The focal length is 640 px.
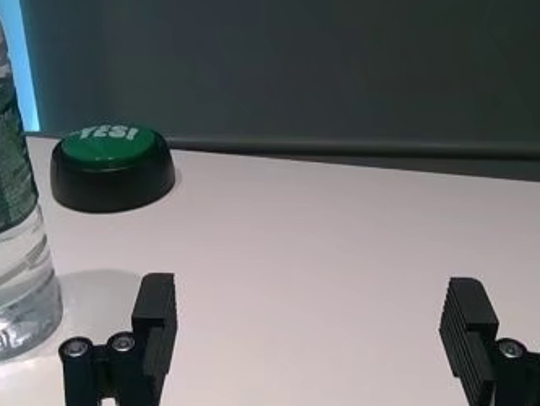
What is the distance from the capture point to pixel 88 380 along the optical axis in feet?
0.444

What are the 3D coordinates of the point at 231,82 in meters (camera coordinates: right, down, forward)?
(-0.061, -0.188, 1.002)

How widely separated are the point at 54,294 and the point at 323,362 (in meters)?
0.136

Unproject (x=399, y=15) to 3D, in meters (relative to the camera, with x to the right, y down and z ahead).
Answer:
(0.187, -0.269, 0.923)

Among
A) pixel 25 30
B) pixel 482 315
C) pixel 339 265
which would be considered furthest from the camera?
pixel 25 30

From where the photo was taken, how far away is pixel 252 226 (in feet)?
1.337

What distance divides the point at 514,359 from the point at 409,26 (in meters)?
0.852

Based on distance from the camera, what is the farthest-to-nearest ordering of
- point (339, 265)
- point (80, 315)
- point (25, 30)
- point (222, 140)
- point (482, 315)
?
point (25, 30) → point (222, 140) → point (339, 265) → point (80, 315) → point (482, 315)

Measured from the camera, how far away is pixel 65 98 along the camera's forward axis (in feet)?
3.447

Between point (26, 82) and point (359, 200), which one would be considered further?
point (26, 82)

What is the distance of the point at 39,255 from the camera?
296 millimetres

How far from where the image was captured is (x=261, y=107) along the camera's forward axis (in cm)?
101.9

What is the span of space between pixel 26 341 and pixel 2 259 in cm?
4.8

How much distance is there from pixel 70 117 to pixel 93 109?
1.79 inches

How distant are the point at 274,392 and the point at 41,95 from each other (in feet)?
2.950

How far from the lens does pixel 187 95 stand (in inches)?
40.20

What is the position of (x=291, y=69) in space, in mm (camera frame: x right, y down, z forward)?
(32, -204, 981)

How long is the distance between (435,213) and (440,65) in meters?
0.589

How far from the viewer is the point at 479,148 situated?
806 millimetres

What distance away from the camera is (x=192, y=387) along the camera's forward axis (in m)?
0.287

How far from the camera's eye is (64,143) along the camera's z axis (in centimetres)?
43.4

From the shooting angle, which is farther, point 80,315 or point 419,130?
point 419,130

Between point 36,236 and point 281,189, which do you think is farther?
point 281,189
